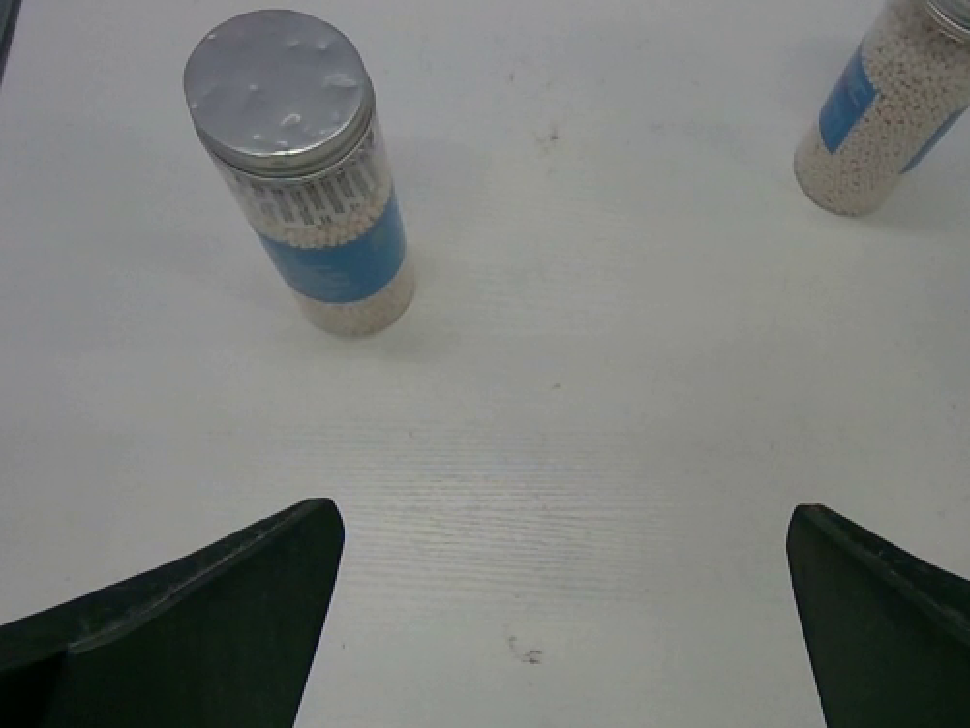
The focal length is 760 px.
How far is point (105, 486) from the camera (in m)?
0.34
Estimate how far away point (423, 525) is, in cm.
35.4
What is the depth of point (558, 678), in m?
0.34
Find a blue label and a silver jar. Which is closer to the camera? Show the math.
Blue label: at (349, 272), depth ≈ 31.0 cm
Silver jar: at (275, 80), depth ≈ 23.8 cm
Comparison: 23.8 < 31.0
Closer to the camera: silver jar
